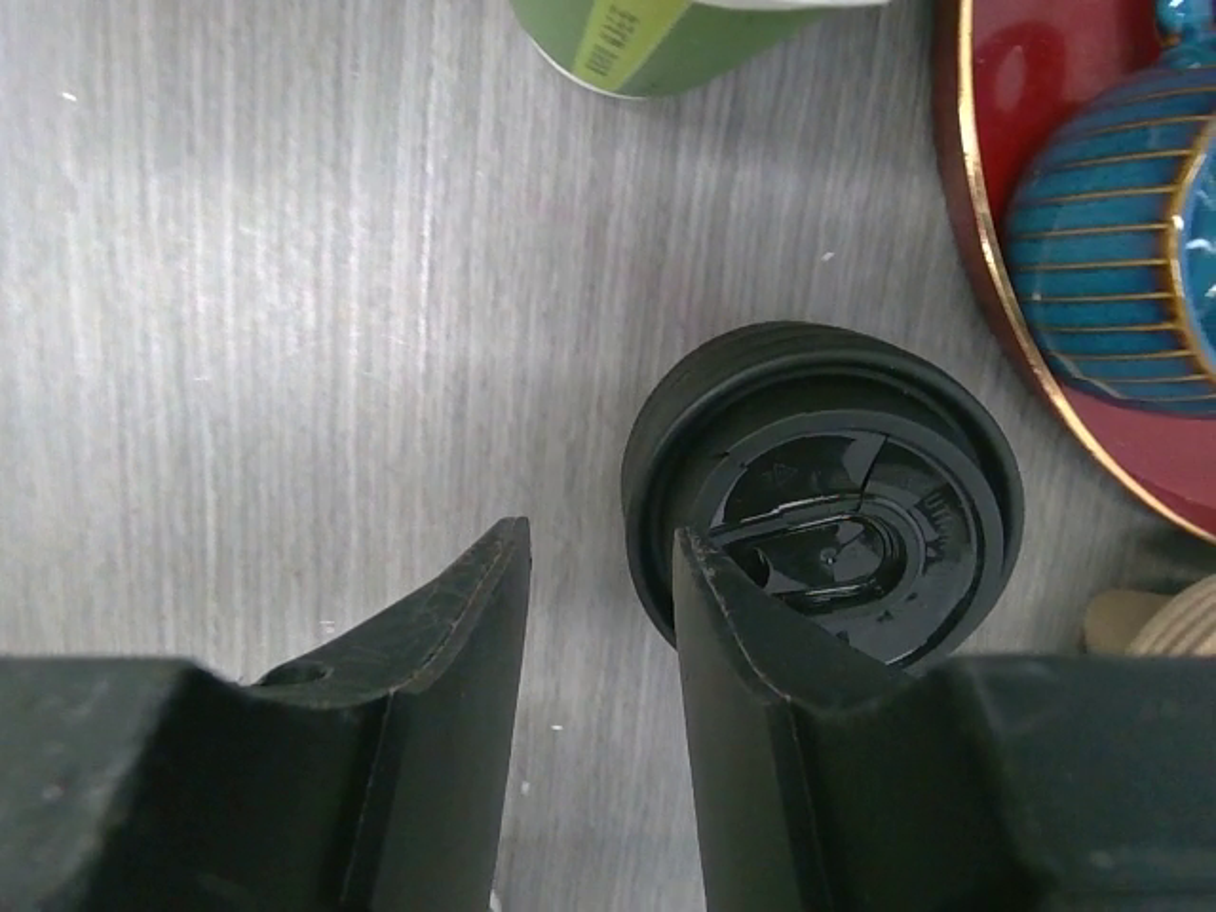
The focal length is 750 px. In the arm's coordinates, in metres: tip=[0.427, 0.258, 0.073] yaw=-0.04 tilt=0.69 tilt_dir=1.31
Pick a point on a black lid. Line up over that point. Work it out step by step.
Black lid: at (855, 479)
Spot straight below the gripper: (565, 481)
Offset right in the picture ≈ 0.054 m
Offset up in the picture ≈ 0.013 m
Picture right, in the arm's axes = (cos(yaw), sin(yaw)) = (cos(-0.04), sin(-0.04)) = (0.999, -0.040)
Picture up, in the arm's axes = (-sin(yaw), cos(yaw)) = (0.040, 0.999)
Move = offset right × picture right + offset up × picture up = 0.054 × (0.999, -0.040) + 0.013 × (0.040, 0.999) = (0.054, 0.011) m
Goal = tip + move = (0.427, 0.258) + (0.054, 0.011) = (0.481, 0.269) m
Distance to move = √(0.054² + 0.011²) = 0.055 m
Lined up before the move (within 0.02 m)? 0.055 ≥ 0.02, so no
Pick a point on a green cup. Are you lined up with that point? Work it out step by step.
Green cup: at (631, 48)
Spot straight below the gripper: (565, 481)
Offset right in the picture ≈ 0.005 m
Offset up in the picture ≈ 0.090 m
Picture right, in the arm's axes = (cos(yaw), sin(yaw)) = (cos(-0.04), sin(-0.04)) = (0.999, -0.040)
Picture up, in the arm's axes = (-sin(yaw), cos(yaw)) = (0.040, 0.999)
Move = offset right × picture right + offset up × picture up = 0.005 × (0.999, -0.040) + 0.090 × (0.040, 0.999) = (0.009, 0.090) m
Goal = tip + move = (0.427, 0.258) + (0.009, 0.090) = (0.436, 0.348) m
Distance to move = √(0.009² + 0.090²) = 0.090 m
Lined up (within 0.02 m)? 0.090 ≥ 0.02, so no
